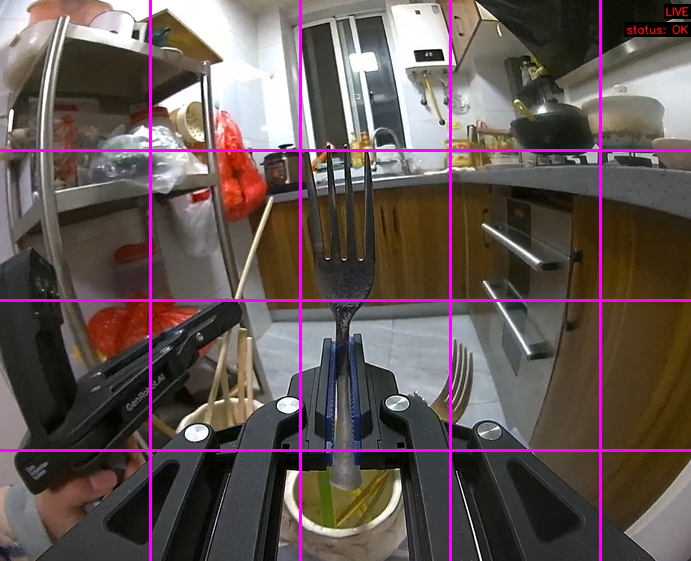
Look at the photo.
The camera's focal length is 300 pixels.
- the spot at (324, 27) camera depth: 1.74 metres
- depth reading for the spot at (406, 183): 1.42 metres
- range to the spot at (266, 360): 1.45 metres
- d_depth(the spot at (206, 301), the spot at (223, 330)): 1.06 metres
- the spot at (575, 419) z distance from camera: 0.37 metres
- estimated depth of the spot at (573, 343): 0.41 metres
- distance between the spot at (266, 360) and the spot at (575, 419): 1.36 metres
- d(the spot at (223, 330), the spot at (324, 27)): 2.59 metres
